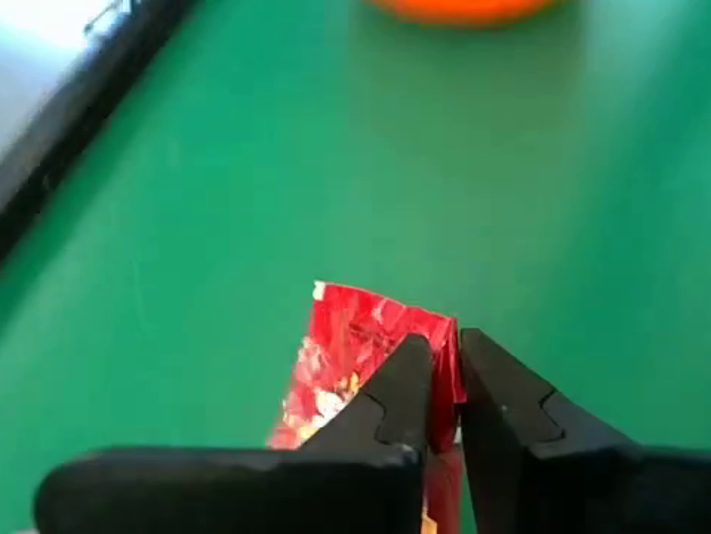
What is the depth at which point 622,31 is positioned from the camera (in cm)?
21.5

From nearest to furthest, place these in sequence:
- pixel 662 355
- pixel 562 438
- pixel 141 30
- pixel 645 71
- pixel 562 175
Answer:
pixel 562 438 → pixel 662 355 → pixel 562 175 → pixel 645 71 → pixel 141 30

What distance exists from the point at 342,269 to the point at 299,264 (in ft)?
0.053

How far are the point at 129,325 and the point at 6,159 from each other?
0.101 meters

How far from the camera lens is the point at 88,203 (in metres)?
0.208

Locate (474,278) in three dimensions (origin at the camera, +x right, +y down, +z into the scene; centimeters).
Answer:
(4.1, 0.4, 16.4)

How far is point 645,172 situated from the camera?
6.89 inches

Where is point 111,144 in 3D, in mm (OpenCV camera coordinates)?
(-112, -56, 226)

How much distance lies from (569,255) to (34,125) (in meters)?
0.232

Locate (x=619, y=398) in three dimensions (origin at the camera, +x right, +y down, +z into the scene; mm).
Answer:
(78, 39, 137)

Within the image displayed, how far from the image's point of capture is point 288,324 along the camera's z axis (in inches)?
6.52

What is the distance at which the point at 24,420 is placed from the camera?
0.162 m

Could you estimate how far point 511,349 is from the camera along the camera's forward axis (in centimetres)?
14.9

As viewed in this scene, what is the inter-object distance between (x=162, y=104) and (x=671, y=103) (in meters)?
0.228

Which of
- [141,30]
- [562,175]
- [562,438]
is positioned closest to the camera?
[562,438]

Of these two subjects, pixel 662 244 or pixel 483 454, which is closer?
pixel 483 454

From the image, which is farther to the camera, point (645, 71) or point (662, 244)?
point (645, 71)

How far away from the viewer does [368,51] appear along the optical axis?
0.233 metres

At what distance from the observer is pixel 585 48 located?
0.213 metres

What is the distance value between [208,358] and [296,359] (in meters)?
0.031

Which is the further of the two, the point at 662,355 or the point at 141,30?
the point at 141,30

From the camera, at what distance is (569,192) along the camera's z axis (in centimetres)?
17.6
